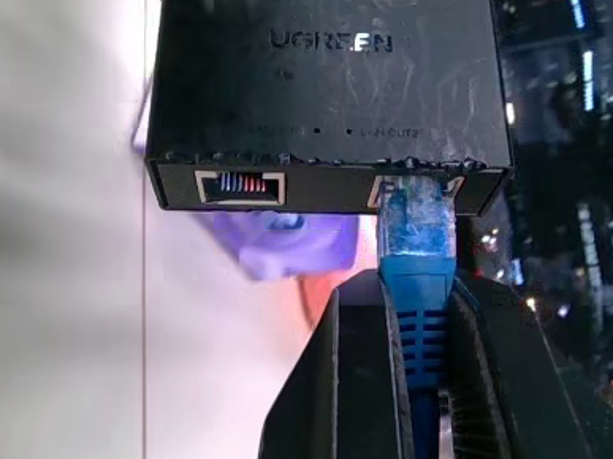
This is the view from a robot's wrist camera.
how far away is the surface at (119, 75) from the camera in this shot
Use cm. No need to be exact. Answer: about 30 cm
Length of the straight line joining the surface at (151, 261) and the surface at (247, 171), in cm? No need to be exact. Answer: about 21 cm
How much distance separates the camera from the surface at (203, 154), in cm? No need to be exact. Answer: about 10 cm
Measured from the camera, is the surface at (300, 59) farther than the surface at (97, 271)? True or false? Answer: false
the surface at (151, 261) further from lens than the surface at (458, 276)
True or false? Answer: true
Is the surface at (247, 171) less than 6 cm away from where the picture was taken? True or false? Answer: false
